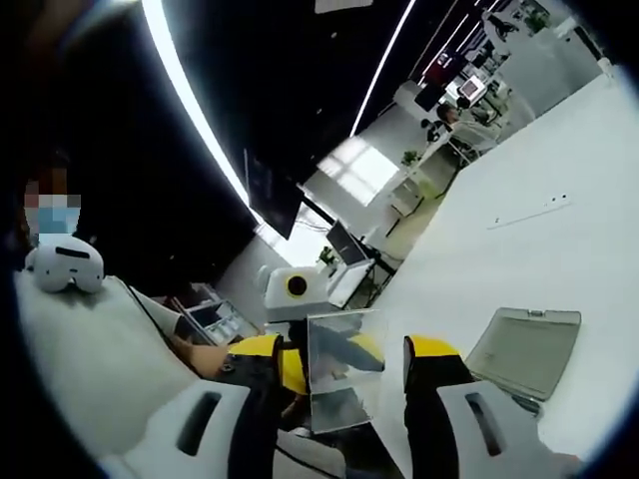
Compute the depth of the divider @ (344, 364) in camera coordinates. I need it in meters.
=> Roughly 0.113 meters from the viewpoint.
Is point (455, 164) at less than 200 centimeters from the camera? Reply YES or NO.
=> NO.
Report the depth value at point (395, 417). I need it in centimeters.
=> It's about 29.1 centimeters away.
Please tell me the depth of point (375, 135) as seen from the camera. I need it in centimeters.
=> The camera is 490.2 centimeters from point (375, 135).
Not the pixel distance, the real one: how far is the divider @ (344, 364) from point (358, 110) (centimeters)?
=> It comes to 509.5 centimeters.
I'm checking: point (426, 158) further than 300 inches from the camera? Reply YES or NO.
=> NO.
